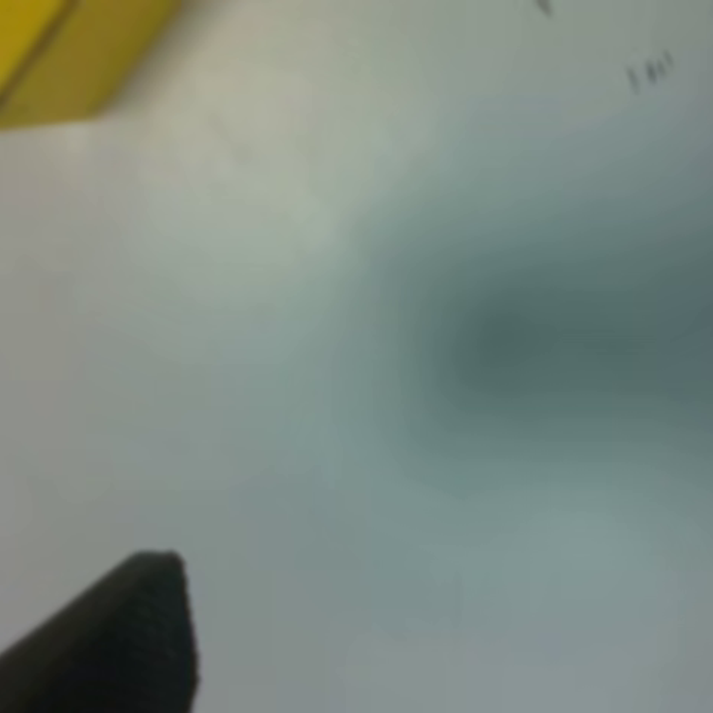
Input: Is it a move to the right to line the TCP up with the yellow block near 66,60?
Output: no
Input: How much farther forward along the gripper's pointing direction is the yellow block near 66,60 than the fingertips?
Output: About 0.078 m, forward only.
